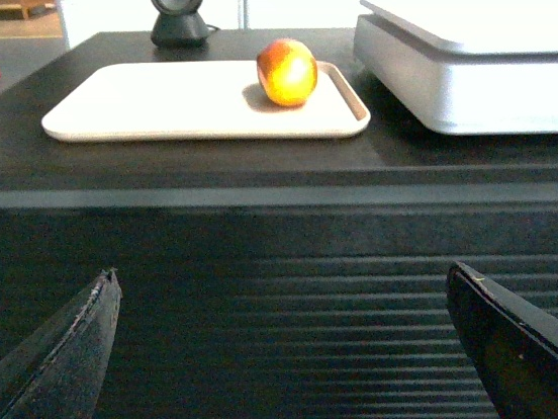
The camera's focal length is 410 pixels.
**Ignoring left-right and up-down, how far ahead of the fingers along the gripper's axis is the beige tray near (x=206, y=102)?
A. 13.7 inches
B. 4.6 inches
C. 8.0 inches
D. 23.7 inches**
A.

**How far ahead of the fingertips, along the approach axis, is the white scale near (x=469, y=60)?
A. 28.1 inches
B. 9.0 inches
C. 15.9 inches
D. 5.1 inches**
B.

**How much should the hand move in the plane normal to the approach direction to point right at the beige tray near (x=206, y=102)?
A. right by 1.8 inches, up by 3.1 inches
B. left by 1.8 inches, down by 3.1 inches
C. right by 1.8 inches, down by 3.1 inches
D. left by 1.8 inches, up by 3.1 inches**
B.

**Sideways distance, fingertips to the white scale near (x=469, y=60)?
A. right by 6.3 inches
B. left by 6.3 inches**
A.

